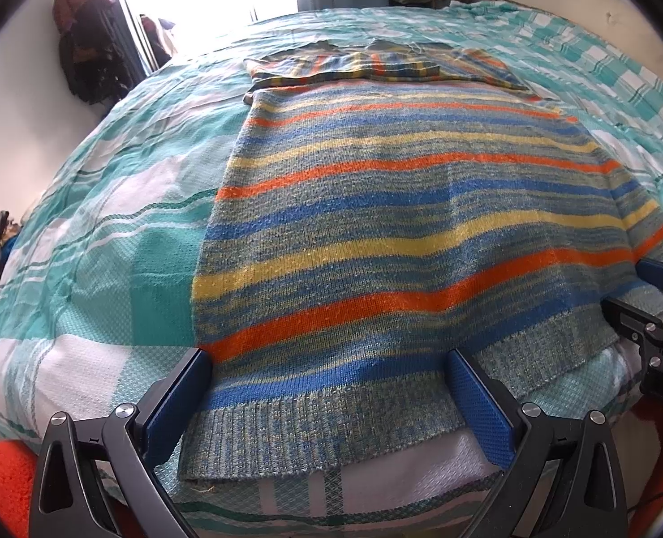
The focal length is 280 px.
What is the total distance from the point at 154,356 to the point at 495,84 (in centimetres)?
42.3

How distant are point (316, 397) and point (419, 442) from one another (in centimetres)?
3.8

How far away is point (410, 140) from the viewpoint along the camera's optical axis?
155 mm

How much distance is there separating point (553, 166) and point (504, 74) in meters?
0.262

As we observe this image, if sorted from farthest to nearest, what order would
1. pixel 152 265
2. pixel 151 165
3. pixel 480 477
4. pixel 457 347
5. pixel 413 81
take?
1. pixel 413 81
2. pixel 151 165
3. pixel 152 265
4. pixel 457 347
5. pixel 480 477

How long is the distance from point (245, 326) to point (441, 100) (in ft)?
0.759

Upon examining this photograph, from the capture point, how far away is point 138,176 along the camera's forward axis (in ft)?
0.636

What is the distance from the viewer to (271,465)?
0.071m

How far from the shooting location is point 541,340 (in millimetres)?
88

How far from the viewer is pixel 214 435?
78 mm

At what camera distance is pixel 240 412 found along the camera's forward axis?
0.275 ft

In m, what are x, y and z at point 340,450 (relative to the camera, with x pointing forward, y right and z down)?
(0.074, 0.003, 0.058)

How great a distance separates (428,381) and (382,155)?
4.73 inches

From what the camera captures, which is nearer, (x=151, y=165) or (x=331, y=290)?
(x=331, y=290)

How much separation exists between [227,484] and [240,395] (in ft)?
0.112

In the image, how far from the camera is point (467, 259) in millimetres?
110

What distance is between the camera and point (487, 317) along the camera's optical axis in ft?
0.327

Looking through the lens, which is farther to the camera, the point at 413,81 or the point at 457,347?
the point at 413,81

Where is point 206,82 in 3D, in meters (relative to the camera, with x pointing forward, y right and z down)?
(0.337, -0.198, -0.301)

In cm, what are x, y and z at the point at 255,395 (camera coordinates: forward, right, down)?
(8.8, -2.7, 4.5)

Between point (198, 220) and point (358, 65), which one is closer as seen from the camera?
point (198, 220)

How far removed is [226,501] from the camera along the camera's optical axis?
65 mm

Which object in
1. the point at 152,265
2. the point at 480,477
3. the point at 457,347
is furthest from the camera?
the point at 152,265
